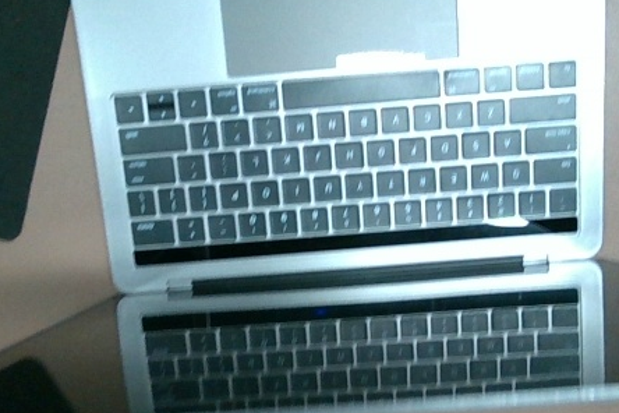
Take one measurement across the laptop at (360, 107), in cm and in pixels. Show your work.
Actual span ≈ 30.3 cm
Edges: (88, 107), (602, 107)
Span in pixels = 602 - 88 = 514 px
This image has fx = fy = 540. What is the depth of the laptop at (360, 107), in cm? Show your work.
Depth = focal length × actual span / span in pixels = 540 × 30.3 / 514 = 31.8 cm
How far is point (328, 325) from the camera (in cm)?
33.2
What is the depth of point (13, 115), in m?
0.323
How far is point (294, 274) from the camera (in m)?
0.334
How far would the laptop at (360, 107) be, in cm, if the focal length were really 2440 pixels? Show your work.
Depth = focal length × actual span / span in pixels = 2440 × 30.3 / 514 = 143.8 cm
